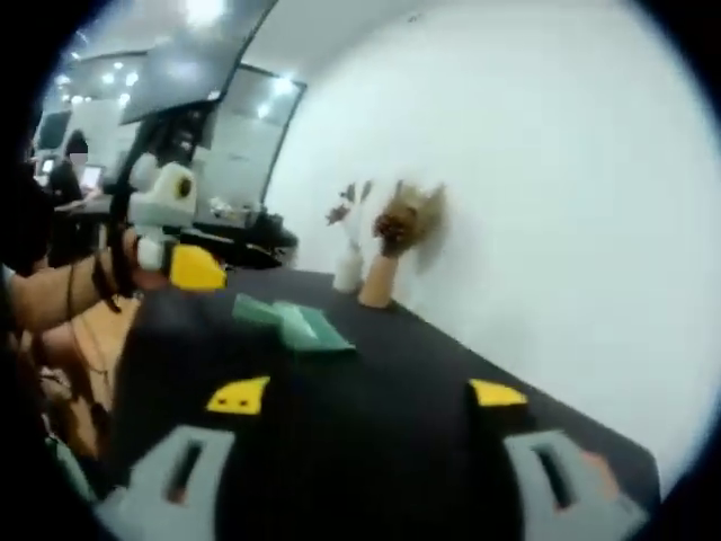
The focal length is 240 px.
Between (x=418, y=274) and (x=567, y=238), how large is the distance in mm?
434

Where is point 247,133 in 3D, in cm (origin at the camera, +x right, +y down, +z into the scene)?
(-122.8, -136.9, 182.1)

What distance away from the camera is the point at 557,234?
39.7cm

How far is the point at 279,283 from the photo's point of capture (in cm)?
59.6

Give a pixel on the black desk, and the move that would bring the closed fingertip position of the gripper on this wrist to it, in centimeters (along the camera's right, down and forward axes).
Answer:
(473, 361), offset (21.9, 14.6, 34.0)

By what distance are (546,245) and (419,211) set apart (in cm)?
33.7

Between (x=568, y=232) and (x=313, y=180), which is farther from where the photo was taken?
(x=313, y=180)

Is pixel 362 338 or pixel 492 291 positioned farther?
pixel 492 291

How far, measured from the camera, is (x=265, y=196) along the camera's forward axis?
216.5cm

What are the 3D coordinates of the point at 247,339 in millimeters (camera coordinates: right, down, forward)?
(-194, 107, 323)

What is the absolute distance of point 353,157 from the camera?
3.370 ft

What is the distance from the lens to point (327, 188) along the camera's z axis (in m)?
1.175

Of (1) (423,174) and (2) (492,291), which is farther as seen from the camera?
(1) (423,174)

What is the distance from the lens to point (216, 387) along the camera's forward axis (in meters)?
0.209

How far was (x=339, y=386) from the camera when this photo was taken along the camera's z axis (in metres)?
0.294

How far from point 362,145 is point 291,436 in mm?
1089

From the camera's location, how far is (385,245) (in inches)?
24.28

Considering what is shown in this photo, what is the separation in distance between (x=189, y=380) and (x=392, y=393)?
0.274 meters
